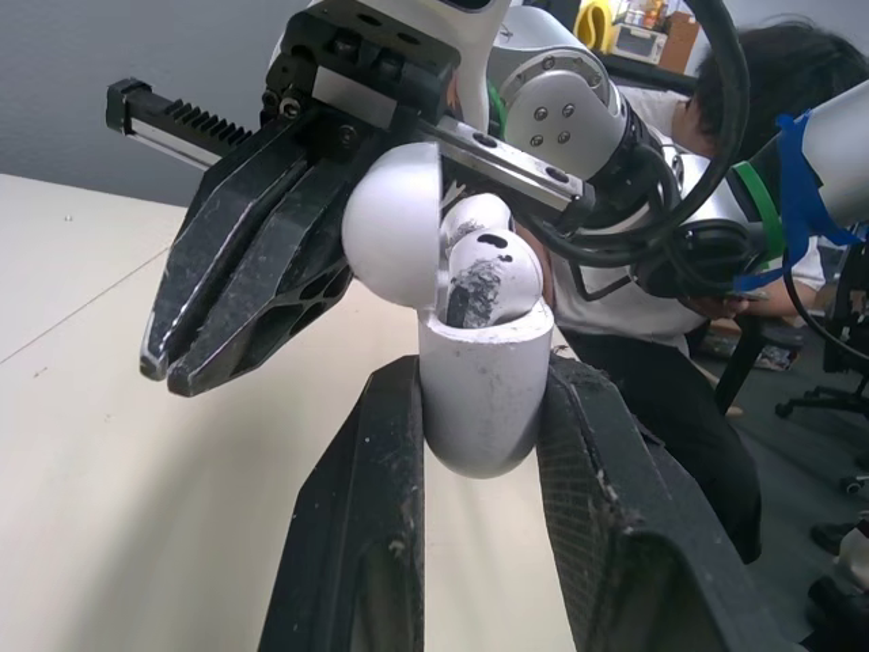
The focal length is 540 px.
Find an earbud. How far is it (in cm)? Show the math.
Position in the image: (496, 277)
Edges: (450, 278), (541, 278)
Size in pixels = 541 - 450 = 91 px
Real size ~ 1.4 cm
Distance = focal length * real size / size in pixels = 540 * 1.4 / 91 = 8.3 cm
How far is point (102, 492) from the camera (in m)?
0.243
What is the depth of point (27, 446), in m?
0.259
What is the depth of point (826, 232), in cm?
26.5
